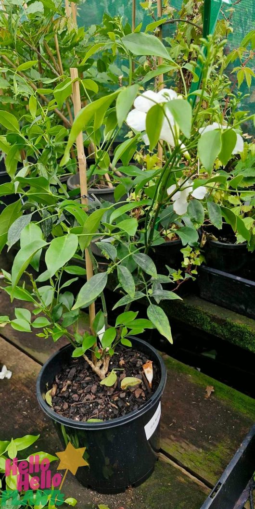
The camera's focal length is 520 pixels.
### Checking: how far is pixel 199,393 from my camera right now in millimeters? No need to be exact.
The depth is 967 mm.

### In this picture, how far from the camera is the glossy green leaf at 24,260 in millimeters? No need to be exact.
Its depth is about 541 mm.

### Not the pixel distance, the real one: how far is the black nursery pot at 114,437 from the glossy green leaf at 24,260 in millimeters? No need to be exact.
My estimate is 336 mm.

